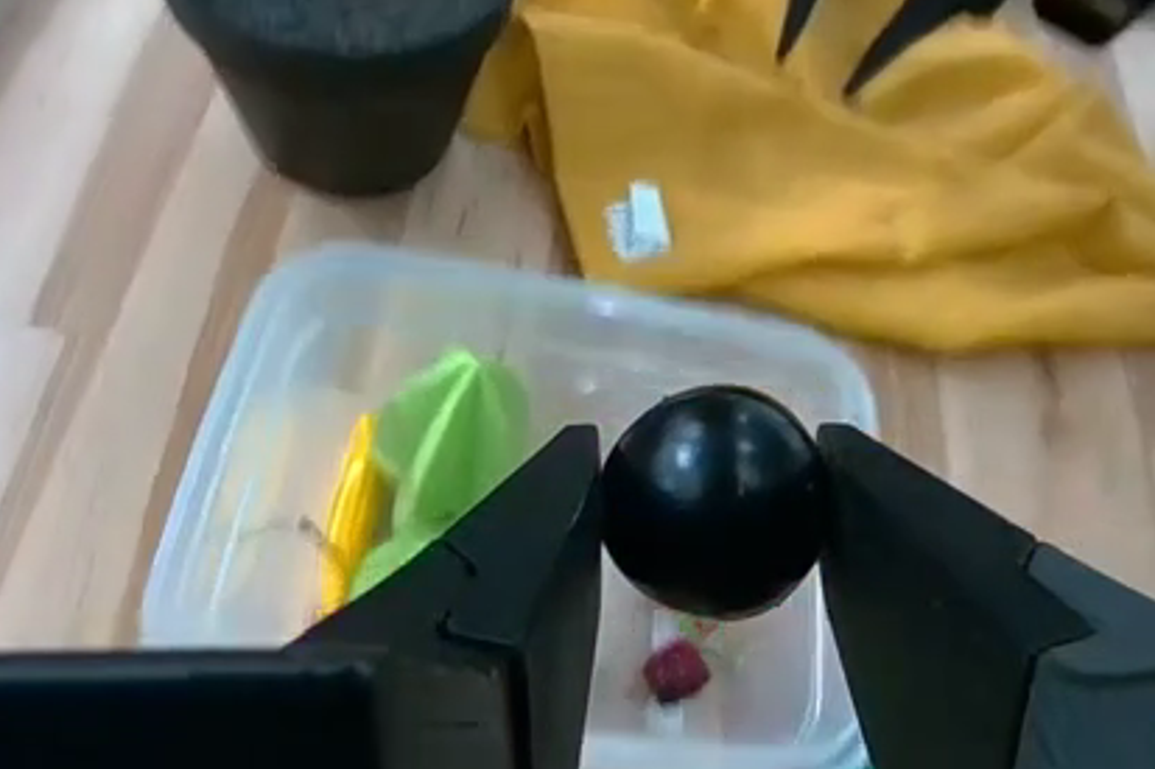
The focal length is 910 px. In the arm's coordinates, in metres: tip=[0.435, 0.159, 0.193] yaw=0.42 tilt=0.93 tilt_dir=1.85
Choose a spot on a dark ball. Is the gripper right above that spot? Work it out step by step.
Dark ball: pixel (711, 471)
Where the gripper would land: (724, 475)
Gap right in the image ≈ -0.005 m
Gap up in the image ≈ -0.006 m
Image right, in the arm's axes = (cos(yaw), sin(yaw)) = (cos(0.42), sin(0.42)) = (0.913, 0.408)
Image up, in the arm's axes = (-sin(yaw), cos(yaw)) = (-0.408, 0.913)
Move = gap right * image right + gap up * image up = -0.005 * (0.913, 0.408) + (-0.006) * (-0.408, 0.913) = (-0.002, -0.008) m
New position = tip + move = (0.435, 0.159) + (-0.002, -0.008) = (0.433, 0.151) m
Distance to move = sqrt((-0.002)^2 + (-0.008)^2) = 0.008 m
Lined up (within 0.02 m)? 0.008 < 0.02, so yes
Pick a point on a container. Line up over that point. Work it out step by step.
Container: pixel (364, 308)
Where the gripper would land: (724, 475)
Gap right in the image ≈ -0.067 m
Gap up in the image ≈ 0.100 m
Image right, in the arm's axes = (cos(yaw), sin(yaw)) = (cos(0.42), sin(0.42)) = (0.913, 0.408)
Image up, in the arm's axes = (-sin(yaw), cos(yaw)) = (-0.408, 0.913)
Move = gap right * image right + gap up * image up = -0.067 * (0.913, 0.408) + 0.100 * (-0.408, 0.913) = (-0.102, 0.064) m
New position = tip + move = (0.435, 0.159) + (-0.102, 0.064) = (0.333, 0.223) m
Distance to move = sqrt((-0.102)^2 + 0.064^2) = 0.120 m
Lined up already (within 0.02 m)? 0.120 >= 0.02, so no
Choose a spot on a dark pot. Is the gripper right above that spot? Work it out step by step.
Dark pot: pixel (350, 113)
Where the gripper would land: (724, 475)
Gap right in the image ≈ -0.083 m
Gap up in the image ≈ 0.173 m
Image right, in the arm's axes = (cos(yaw), sin(yaw)) = (cos(0.42), sin(0.42)) = (0.913, 0.408)
Image up, in the arm's axes = (-sin(yaw), cos(yaw)) = (-0.408, 0.913)
Move = gap right * image right + gap up * image up = -0.083 * (0.913, 0.408) + 0.173 * (-0.408, 0.913) = (-0.146, 0.124) m
New position = tip + move = (0.435, 0.159) + (-0.146, 0.124) = (0.289, 0.283) m
Distance to move = sqrt((-0.146)^2 + 0.124^2) = 0.192 m
Lined up (within 0.02 m)? 0.192 >= 0.02, so no
